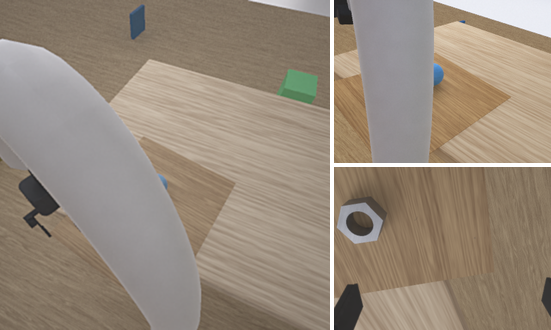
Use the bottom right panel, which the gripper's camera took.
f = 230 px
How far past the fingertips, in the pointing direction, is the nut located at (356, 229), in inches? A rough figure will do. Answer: Estimated 4 in.
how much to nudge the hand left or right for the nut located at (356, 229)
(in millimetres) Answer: About 89 mm left, I think.
